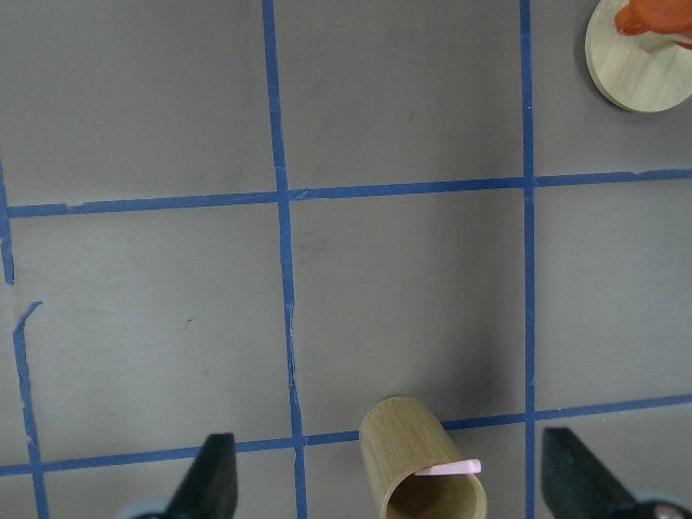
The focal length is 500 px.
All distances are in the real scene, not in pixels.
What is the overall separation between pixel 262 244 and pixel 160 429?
0.658 ft

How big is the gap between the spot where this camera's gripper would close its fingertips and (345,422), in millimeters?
349

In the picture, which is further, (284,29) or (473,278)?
(473,278)

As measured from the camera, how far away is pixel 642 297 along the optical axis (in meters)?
0.512

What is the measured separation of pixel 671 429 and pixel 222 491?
568 mm

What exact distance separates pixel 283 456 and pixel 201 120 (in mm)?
326

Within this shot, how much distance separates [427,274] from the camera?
48.6 centimetres

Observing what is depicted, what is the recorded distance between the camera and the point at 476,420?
1.668 ft

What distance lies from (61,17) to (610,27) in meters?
0.489

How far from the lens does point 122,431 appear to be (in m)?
0.472

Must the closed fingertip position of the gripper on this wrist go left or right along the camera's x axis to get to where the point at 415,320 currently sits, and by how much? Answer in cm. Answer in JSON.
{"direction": "right", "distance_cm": 5.4}

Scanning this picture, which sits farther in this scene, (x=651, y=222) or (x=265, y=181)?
(x=651, y=222)

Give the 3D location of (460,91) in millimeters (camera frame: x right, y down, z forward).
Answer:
(104, -157, 468)

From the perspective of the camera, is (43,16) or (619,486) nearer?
(619,486)

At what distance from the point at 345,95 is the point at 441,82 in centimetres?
9.0

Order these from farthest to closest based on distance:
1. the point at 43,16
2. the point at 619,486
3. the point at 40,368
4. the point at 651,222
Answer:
the point at 651,222
the point at 40,368
the point at 43,16
the point at 619,486

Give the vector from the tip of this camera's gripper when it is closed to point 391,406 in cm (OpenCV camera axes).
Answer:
(3.0, 8.1, 31.8)

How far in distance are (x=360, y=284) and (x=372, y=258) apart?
27 millimetres

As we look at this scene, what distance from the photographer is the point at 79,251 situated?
449mm

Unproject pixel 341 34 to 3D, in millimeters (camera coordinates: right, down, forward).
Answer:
(-6, -202, 451)

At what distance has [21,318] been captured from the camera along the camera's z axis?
1.478 feet

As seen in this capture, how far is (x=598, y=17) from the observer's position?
0.461 m

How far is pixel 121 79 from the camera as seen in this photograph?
436 mm

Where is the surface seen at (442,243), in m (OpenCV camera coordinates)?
(0.091, -0.015, 0.484)

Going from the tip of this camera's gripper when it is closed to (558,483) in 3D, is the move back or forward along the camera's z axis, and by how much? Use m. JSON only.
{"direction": "back", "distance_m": 0.025}

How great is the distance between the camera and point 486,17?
46.2 centimetres

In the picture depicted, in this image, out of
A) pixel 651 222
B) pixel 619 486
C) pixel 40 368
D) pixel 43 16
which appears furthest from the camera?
pixel 651 222
